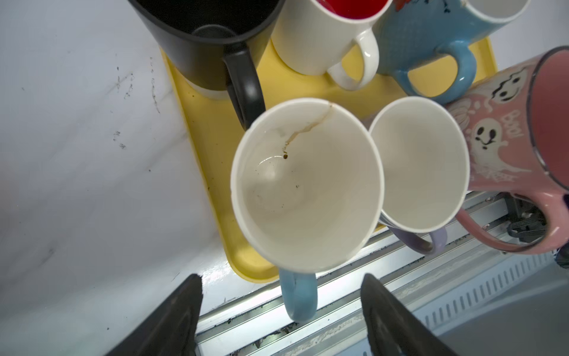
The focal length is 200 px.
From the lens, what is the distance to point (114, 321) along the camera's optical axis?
171 mm

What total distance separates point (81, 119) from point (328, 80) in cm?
23.4

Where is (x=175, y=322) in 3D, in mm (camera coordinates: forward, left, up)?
(72, 38, -50)

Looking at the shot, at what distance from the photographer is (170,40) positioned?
0.103 meters

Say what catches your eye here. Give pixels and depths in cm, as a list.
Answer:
- blue handle (300, 297): 10.8 cm
- yellow rectangular plastic tray (197, 129): 18.7 cm
- blue mug (431, 30): 15.3 cm
- black mug (209, 43): 9.9 cm
- purple-handled white mug (418, 166): 17.3 cm
- tall pink ghost-print mug (508, 138): 12.7 cm

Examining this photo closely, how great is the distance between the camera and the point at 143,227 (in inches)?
7.02

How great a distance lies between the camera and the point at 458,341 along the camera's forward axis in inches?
9.54

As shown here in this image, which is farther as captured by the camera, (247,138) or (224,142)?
(224,142)

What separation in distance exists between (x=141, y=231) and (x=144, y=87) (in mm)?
122

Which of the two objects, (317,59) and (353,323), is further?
(353,323)

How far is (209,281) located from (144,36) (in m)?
0.221

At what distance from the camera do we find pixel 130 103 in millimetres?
180

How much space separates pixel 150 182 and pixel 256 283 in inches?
5.28

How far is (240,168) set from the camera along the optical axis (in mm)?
100

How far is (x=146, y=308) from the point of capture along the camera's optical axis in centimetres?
17.7

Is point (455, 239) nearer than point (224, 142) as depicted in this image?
No

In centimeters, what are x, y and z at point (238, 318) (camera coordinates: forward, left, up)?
(19.4, 4.2, -13.2)

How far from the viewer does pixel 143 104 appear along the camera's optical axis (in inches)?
7.16
